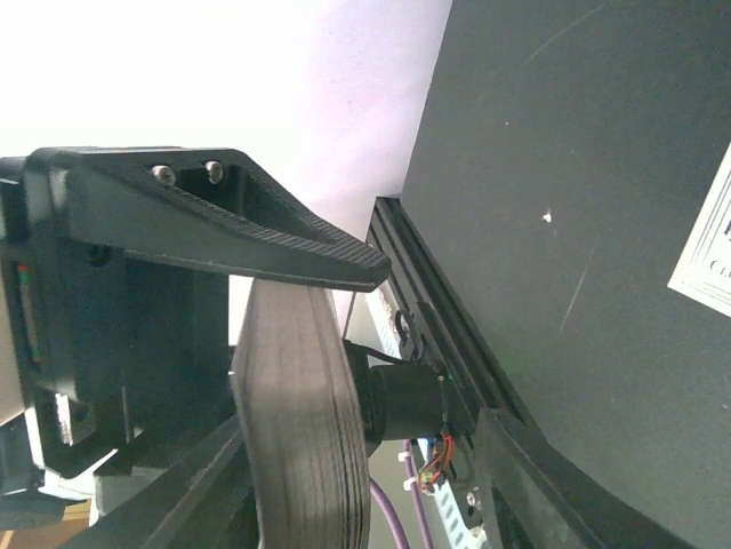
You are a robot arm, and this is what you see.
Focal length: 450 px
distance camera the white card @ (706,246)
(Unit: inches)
About 6.6 inches.
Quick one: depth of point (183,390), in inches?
About 6.5 inches.
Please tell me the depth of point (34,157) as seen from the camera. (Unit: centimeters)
About 10.5 centimeters.
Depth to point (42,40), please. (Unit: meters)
About 0.443 meters.
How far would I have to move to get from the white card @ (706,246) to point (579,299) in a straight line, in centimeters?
About 9.0 centimeters.
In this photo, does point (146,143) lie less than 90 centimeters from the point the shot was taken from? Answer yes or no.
Yes.
